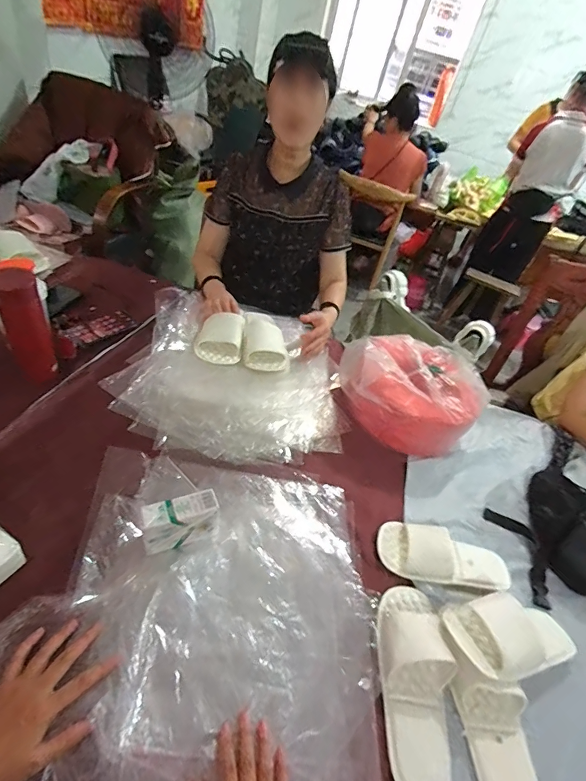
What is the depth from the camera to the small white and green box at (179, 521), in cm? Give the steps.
Edges: (139, 529), (219, 507)
Physical size across the line of sight: about 12.4 cm
Size in pixels = sqrt((219 - 139)^2 + (529 - 507)^2) = 83 px
Focal length: about 380 px
Distance from the camera = focal length * physical size / size in pixels = 380 * 12.4 / 83 = 56.8 cm
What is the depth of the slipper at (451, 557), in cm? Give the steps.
Edges: (376, 547), (507, 567)
Physical size across the line of sight: about 22.8 cm
Size in pixels = sqrt((507 - 376)^2 + (567 - 547)^2) = 133 px
Distance from the camera = focal length * physical size / size in pixels = 380 * 22.8 / 133 = 65.1 cm
